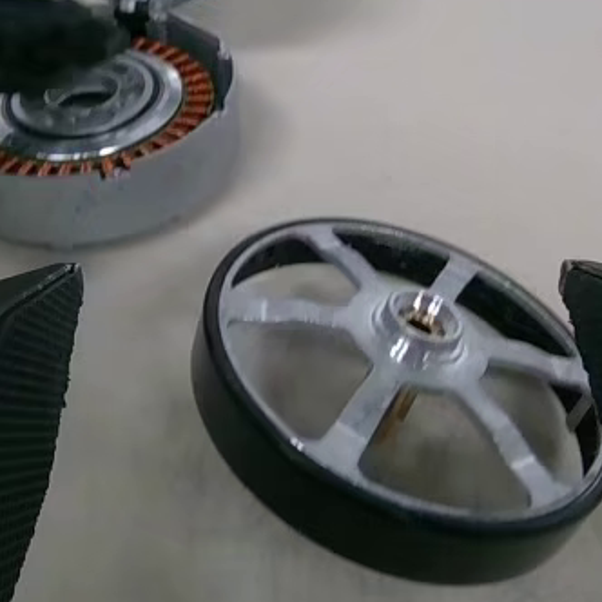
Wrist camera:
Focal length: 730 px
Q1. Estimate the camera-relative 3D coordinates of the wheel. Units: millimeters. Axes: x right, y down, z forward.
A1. [39, 25, 146]

